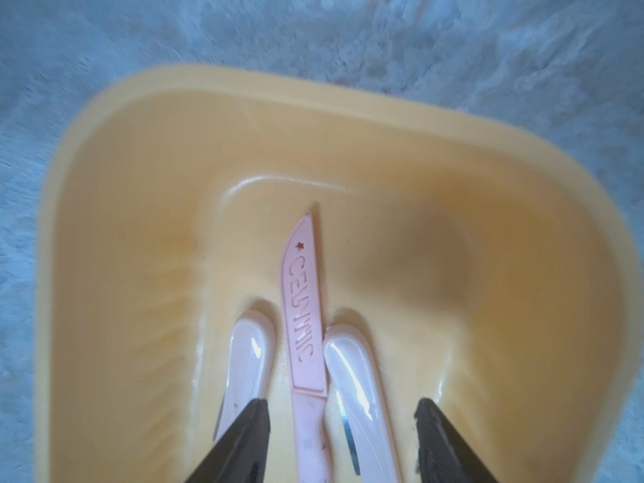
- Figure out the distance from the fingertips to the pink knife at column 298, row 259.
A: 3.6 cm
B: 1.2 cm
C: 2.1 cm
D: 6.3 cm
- D
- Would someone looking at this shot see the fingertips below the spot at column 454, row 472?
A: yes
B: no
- B
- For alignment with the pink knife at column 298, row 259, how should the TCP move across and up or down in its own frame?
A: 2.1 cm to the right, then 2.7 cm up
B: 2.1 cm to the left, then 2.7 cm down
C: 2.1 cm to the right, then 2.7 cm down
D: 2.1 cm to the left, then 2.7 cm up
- D
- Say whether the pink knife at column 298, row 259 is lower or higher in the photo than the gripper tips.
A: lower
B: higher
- B
